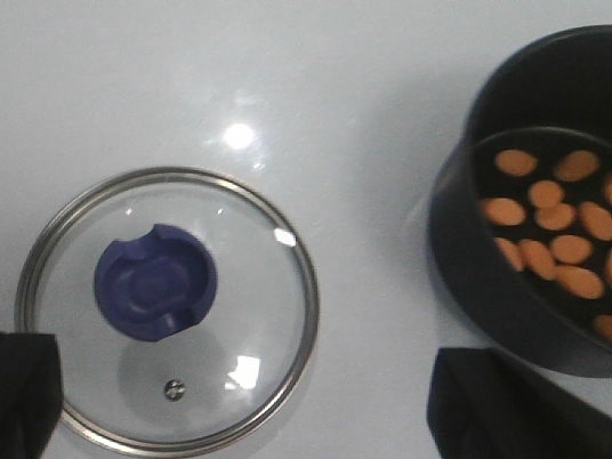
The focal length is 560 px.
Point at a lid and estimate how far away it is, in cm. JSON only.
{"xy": [171, 282], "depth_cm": 27.3}
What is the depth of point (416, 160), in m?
0.348
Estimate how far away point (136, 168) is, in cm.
34.9
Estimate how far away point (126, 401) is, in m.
0.307
